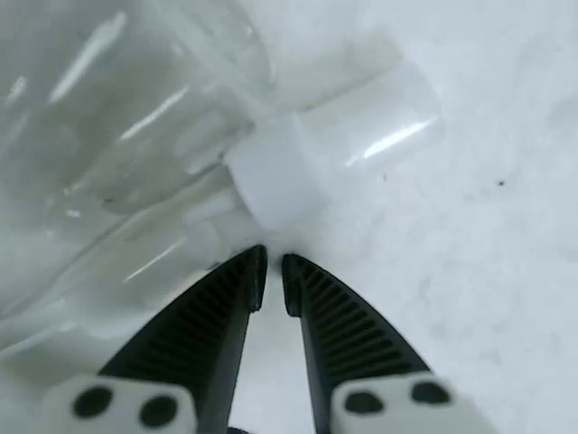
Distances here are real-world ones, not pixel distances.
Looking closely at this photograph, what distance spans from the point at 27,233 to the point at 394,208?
11.5 cm

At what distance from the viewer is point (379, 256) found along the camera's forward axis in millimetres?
132

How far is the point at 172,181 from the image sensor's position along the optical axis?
0.397 ft

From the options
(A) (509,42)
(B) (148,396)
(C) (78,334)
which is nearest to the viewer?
(B) (148,396)

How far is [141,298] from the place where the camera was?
141 mm

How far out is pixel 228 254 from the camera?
0.14 meters

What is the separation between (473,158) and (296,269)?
6.0 cm

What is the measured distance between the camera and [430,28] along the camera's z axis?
10.1cm

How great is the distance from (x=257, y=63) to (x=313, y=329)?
2.76 inches

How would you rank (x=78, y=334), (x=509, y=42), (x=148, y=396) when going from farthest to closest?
1. (x=78, y=334)
2. (x=509, y=42)
3. (x=148, y=396)

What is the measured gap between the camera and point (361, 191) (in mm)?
123

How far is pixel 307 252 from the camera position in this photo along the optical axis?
0.433 ft

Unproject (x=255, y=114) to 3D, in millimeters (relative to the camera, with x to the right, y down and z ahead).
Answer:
(-12, -29, 113)

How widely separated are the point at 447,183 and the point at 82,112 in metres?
0.10

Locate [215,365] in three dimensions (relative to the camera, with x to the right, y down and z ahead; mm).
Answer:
(-17, 31, 85)

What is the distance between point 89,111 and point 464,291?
0.13m

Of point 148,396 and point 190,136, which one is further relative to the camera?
point 190,136

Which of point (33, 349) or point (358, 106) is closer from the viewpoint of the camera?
point (358, 106)

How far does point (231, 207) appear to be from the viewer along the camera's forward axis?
0.12 m

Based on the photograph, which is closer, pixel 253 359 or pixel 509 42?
pixel 509 42

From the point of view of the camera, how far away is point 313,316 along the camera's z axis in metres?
0.10

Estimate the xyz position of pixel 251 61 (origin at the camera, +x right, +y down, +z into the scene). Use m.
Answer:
(-0.012, -0.041, 0.108)

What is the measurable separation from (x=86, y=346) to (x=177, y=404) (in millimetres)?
103
